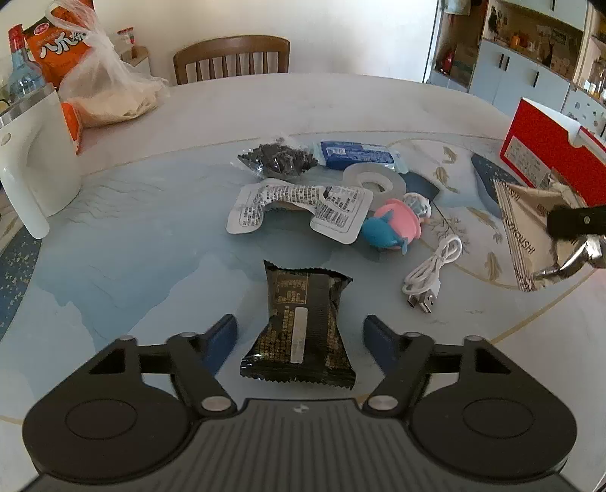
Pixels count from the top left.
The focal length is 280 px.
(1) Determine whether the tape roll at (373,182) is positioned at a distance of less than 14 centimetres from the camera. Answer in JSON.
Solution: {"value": false}
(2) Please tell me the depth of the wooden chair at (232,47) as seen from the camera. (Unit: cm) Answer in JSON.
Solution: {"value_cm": 82.2}
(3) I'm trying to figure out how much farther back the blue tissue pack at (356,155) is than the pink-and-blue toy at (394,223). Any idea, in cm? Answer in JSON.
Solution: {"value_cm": 8.0}
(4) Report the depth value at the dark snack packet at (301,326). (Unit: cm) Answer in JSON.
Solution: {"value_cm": 13.5}
